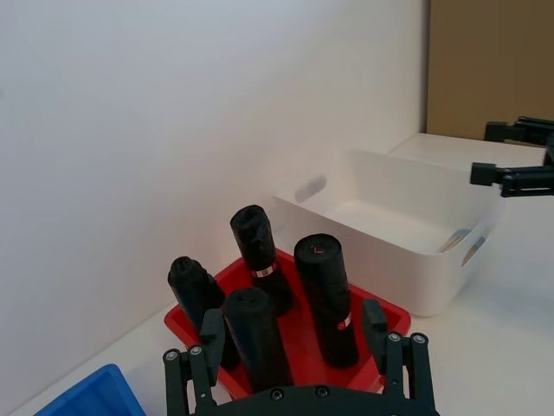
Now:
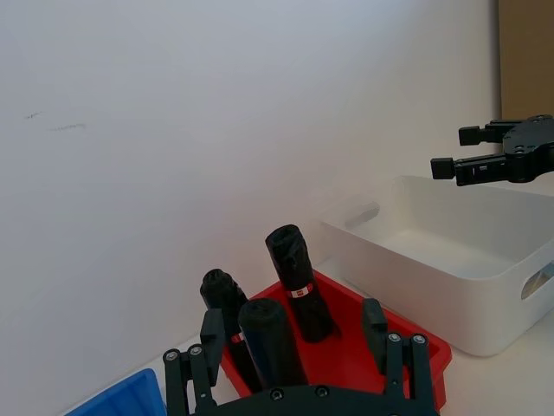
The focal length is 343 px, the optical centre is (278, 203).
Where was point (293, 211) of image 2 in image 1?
[244, 186]
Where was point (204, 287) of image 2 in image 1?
[172, 276]
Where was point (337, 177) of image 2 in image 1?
[286, 150]
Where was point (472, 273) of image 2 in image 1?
[411, 241]
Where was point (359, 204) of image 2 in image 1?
[309, 177]
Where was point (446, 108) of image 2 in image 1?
[384, 82]
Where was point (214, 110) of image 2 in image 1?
[162, 79]
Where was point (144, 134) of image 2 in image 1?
[82, 106]
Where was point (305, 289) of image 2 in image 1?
[270, 268]
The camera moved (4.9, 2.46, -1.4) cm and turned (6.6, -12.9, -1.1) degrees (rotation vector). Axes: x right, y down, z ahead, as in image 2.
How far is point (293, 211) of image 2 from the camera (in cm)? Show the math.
Match in image 1: (244, 186)
Lens distortion: small
Corrected for the turn = (244, 186) rotated by (-6.6, 12.9, 1.1) degrees = (322, 226)
Parallax in x = 322 - 293 = 29 px
Pixels from centre = 322 - 278 = 44 px
Depth = (focal length * move right - pixels from centre * move ahead) / parallax = (343 * 4.9 - 44 * (-1.4)) / 29 = (1680.7 - (-61.6)) / 29 = 1742.3 / 29 = 60.1 cm
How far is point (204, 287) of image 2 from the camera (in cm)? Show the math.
Match in image 1: (172, 276)
Lens distortion: small
Corrected for the turn = (172, 276) rotated by (-6.6, 12.9, 1.1) degrees = (249, 313)
Parallax in x = 249 - 204 = 45 px
Pixels from centre = 249 - 278 = -29 px
Depth = (focal length * move right - pixels from centre * move ahead) / parallax = (343 * 4.9 - (-29) * (-1.4)) / 45 = (1680.7 - 40.6) / 45 = 1640.1 / 45 = 36.4 cm
